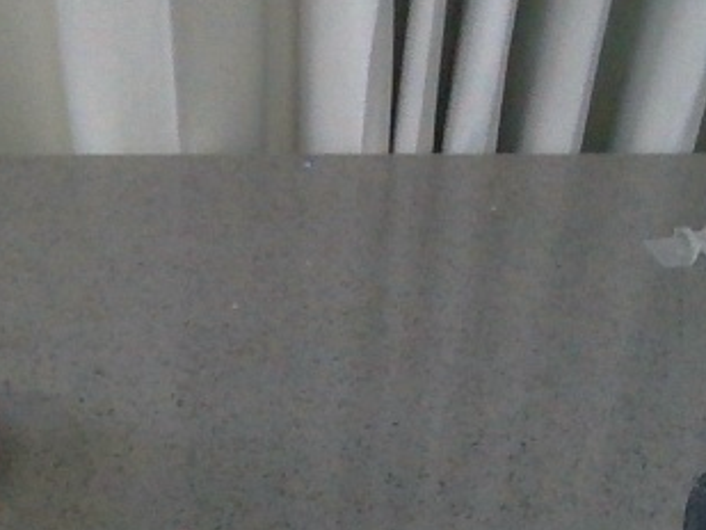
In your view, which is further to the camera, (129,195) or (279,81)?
(279,81)

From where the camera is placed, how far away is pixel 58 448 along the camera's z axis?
421 millimetres

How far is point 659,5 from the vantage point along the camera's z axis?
0.692 metres

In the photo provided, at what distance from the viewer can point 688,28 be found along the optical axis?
2.268 ft

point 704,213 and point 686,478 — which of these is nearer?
point 686,478

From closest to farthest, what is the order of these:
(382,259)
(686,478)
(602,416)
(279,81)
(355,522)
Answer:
1. (355,522)
2. (686,478)
3. (602,416)
4. (382,259)
5. (279,81)

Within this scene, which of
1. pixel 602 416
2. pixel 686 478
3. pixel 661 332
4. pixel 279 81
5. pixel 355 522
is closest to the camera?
pixel 355 522

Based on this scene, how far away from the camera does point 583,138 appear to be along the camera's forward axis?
2.477 feet

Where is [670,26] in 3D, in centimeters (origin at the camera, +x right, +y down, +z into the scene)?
(22.7, -17.2, 69.6)

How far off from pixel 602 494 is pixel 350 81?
0.369 metres

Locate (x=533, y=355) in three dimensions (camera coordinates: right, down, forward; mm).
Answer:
(97, 50, 514)

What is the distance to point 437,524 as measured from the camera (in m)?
0.404

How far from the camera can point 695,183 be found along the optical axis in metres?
0.714

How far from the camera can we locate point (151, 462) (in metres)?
0.420

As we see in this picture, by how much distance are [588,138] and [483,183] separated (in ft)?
0.388

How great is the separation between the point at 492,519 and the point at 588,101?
0.404 m

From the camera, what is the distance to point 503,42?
682 mm

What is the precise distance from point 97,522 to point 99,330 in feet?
0.476

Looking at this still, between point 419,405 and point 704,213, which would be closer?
point 419,405

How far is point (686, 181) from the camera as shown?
2.353 ft

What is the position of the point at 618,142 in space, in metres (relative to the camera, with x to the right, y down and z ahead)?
(0.208, -0.097, 0.760)

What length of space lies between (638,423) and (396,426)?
0.121 meters

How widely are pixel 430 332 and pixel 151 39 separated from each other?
304 millimetres
